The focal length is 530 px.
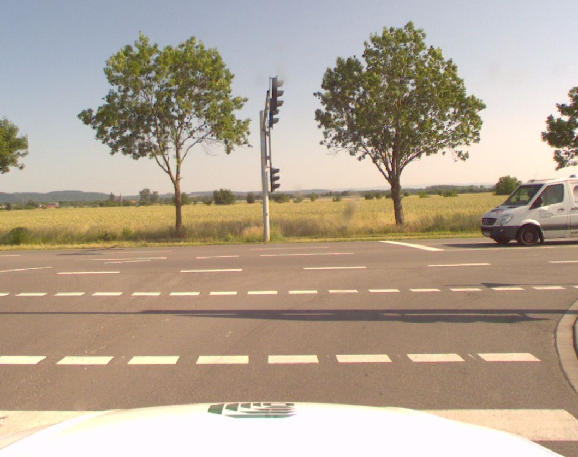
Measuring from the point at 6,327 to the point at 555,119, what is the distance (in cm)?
3705

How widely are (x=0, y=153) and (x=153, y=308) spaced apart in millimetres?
30290

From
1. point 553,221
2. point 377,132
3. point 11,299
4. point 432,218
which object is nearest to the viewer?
point 11,299

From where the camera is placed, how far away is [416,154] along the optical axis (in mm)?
38957

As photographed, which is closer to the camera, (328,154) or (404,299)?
(404,299)

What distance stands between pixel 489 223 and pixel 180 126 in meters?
20.3

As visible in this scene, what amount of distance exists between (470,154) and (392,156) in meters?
4.95

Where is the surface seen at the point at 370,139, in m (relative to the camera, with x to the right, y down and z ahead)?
(5.04, -5.60, 33.98)

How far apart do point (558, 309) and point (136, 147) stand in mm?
31877

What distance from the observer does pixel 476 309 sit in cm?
768

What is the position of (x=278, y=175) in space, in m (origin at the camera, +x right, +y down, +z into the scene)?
(-0.61, -2.49, 25.06)

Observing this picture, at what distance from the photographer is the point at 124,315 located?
24.2 feet

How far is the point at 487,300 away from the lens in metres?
8.40

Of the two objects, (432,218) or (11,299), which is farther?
(432,218)

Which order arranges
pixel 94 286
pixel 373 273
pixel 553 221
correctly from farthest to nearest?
pixel 553 221
pixel 373 273
pixel 94 286

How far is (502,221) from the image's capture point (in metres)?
18.7

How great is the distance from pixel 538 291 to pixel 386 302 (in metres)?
2.66

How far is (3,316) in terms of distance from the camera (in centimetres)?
726

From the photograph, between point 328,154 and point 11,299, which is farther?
point 328,154

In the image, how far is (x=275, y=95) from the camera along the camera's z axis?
18.9 m

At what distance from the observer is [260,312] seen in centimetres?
756

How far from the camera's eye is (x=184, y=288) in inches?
385

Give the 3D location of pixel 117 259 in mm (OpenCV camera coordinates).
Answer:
(-5455, 963, 16291)
